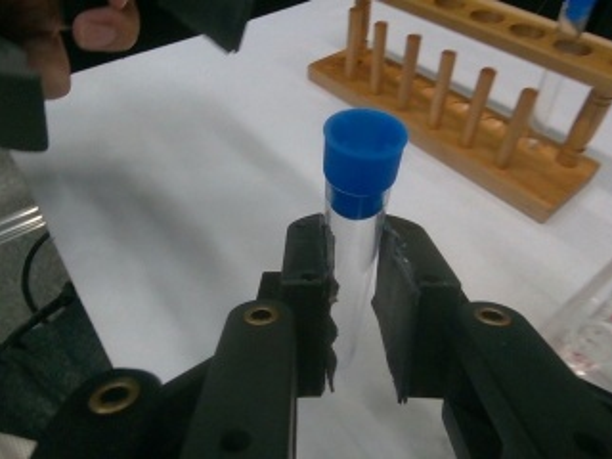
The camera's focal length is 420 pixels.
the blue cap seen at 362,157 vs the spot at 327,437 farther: the spot at 327,437
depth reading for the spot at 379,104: 33 cm
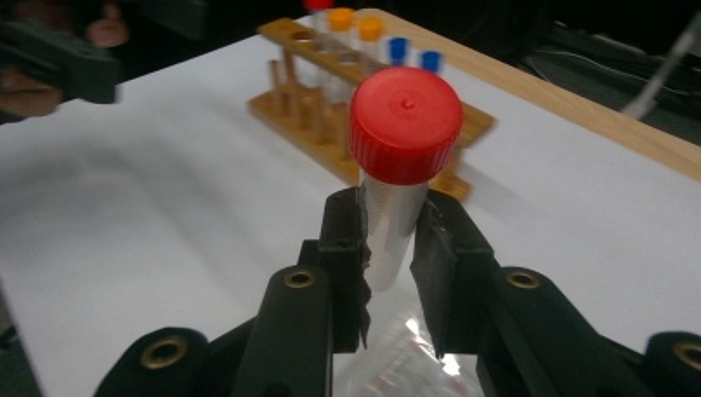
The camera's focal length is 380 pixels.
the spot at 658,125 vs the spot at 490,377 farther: the spot at 658,125
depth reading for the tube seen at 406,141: 6 cm
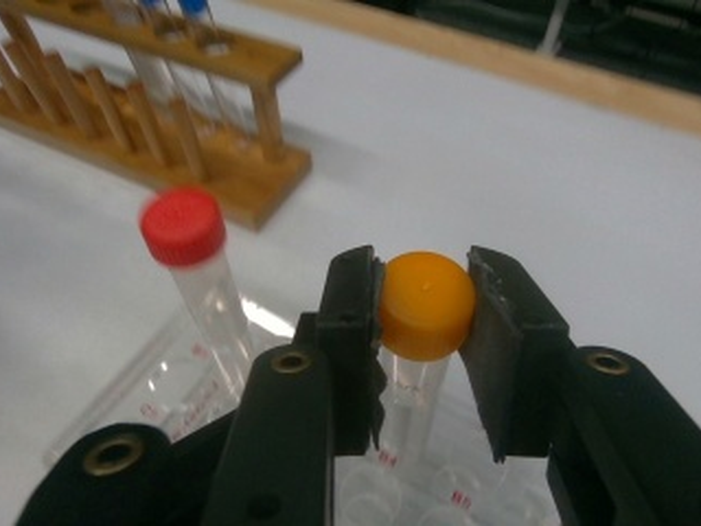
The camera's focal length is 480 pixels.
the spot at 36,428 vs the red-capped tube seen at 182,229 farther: the spot at 36,428
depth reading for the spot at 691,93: 145 cm
